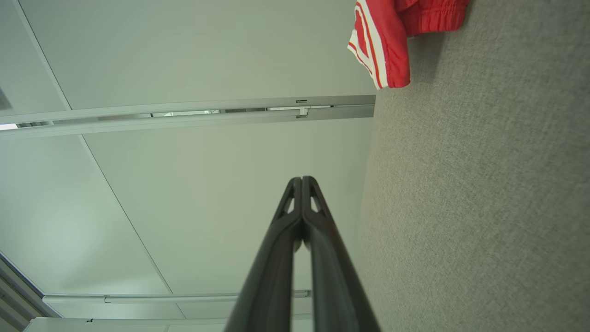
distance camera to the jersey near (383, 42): 18.7 centimeters
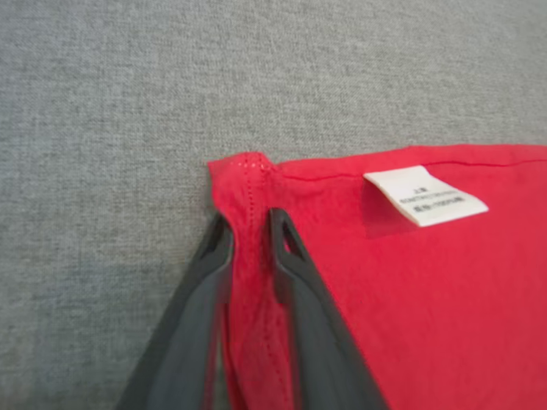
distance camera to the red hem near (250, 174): 10.0 centimeters
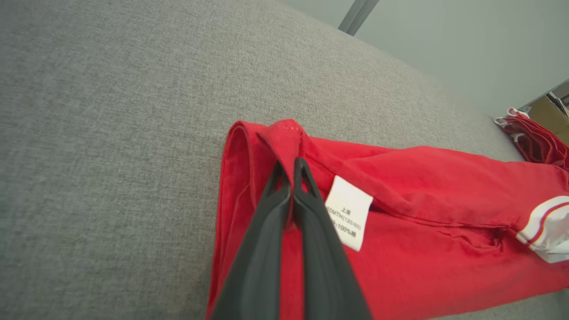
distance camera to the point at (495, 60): 71.9 centimeters
